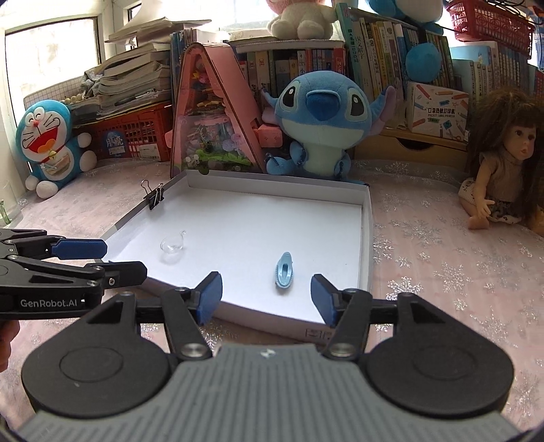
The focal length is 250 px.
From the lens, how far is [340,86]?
0.312 m

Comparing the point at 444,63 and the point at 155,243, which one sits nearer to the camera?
the point at 155,243

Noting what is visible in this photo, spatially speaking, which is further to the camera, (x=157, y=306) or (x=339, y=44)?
(x=339, y=44)

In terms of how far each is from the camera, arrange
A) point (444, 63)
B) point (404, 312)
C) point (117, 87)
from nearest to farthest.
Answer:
point (404, 312) → point (444, 63) → point (117, 87)

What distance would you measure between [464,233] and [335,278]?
0.224 metres

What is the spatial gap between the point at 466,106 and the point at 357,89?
23.8 centimetres

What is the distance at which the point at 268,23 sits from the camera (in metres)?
0.461

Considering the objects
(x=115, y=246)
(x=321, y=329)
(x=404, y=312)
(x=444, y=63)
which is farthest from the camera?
(x=444, y=63)

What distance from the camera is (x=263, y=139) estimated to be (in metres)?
0.404

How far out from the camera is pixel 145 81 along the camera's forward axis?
430 mm

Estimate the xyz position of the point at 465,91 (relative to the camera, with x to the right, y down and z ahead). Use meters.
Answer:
(0.388, -0.245, 0.338)

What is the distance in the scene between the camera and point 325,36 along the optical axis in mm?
400

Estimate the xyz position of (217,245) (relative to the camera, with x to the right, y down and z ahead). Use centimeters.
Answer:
(-6.2, 3.6, 29.8)

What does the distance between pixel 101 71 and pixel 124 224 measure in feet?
1.380

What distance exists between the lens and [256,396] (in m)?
0.042

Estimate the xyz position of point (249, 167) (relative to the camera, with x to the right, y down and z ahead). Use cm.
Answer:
(-3.2, -7.9, 41.0)

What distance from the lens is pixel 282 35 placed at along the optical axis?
40.9 cm

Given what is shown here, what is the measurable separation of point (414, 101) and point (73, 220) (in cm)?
65.2

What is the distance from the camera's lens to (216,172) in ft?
1.332

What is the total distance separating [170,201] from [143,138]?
0.249 m

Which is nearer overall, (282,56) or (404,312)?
(404,312)

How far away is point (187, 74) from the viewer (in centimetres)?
33.3

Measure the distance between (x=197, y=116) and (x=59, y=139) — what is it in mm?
405
